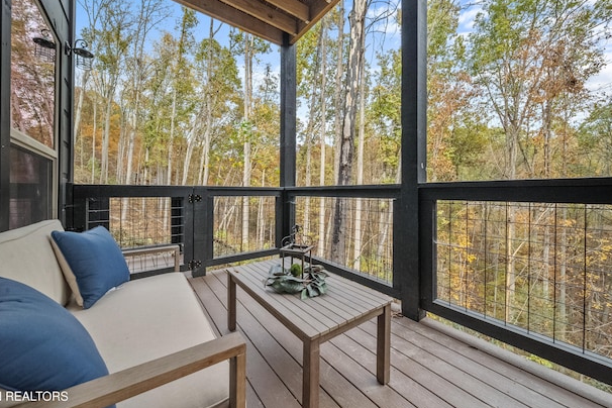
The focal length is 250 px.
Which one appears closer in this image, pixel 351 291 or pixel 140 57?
pixel 351 291

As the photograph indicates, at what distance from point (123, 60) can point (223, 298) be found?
16.7 ft

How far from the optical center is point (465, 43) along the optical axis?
4050 mm

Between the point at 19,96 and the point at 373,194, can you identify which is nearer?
the point at 19,96

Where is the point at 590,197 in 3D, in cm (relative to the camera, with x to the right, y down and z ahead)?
(139, -3, 126)

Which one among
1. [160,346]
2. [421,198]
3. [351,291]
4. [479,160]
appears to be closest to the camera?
[160,346]

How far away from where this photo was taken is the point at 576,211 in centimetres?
300

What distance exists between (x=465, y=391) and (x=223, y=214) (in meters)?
5.34

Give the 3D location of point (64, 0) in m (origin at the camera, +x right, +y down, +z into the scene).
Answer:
(-2.23, -1.88, 2.22)

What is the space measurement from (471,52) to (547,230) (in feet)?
9.62

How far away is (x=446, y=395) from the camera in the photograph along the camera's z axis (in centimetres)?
127

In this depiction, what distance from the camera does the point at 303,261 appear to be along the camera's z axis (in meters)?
1.48

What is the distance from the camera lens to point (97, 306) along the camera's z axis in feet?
4.20

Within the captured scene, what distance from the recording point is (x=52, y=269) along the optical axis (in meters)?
1.18

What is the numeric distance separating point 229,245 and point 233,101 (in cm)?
378

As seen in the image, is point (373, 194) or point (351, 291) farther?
point (373, 194)

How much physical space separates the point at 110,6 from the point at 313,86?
3993 mm

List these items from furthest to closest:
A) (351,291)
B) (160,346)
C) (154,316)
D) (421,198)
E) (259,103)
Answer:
(259,103)
(421,198)
(351,291)
(154,316)
(160,346)

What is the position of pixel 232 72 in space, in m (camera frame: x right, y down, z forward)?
(-1.65, -2.96, 5.52)

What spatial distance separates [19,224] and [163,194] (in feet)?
4.09

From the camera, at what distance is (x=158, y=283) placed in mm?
1600

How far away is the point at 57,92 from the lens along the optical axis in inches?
78.8

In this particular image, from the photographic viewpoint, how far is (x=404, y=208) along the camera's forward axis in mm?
2042
